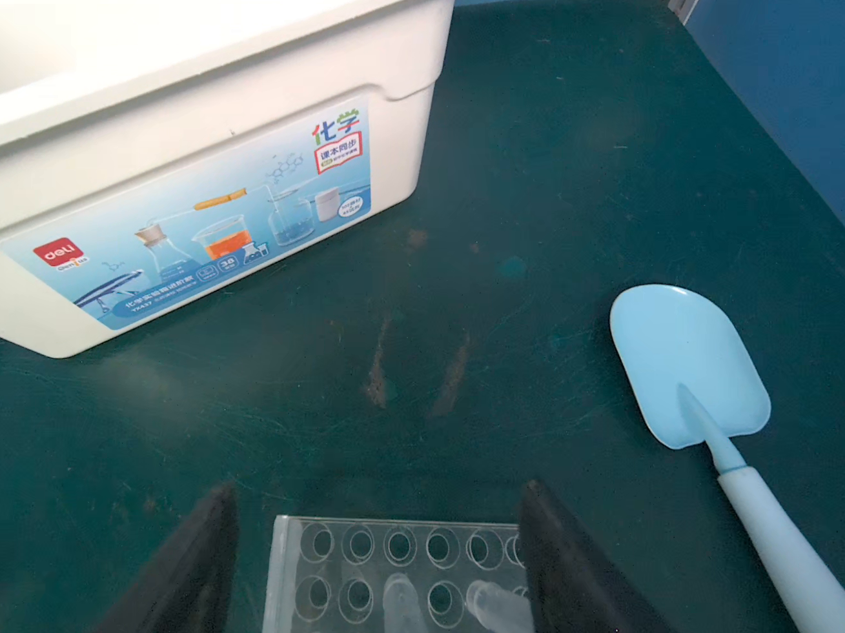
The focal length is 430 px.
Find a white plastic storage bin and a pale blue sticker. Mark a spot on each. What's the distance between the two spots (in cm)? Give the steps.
White plastic storage bin: at (75, 103), depth ≈ 14.8 cm
Pale blue sticker: at (130, 257), depth ≈ 22.8 cm
Gap across the image ≈ 5.6 cm
Depth gap = 22.8 - 14.8 = 8.0 cm
Total distance = √(gap across the image² + depth gap²) = √(5.6² + 8.0²) = 9.8 cm
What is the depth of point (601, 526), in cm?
22.1
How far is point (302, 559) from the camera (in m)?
0.192
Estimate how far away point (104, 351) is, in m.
0.282
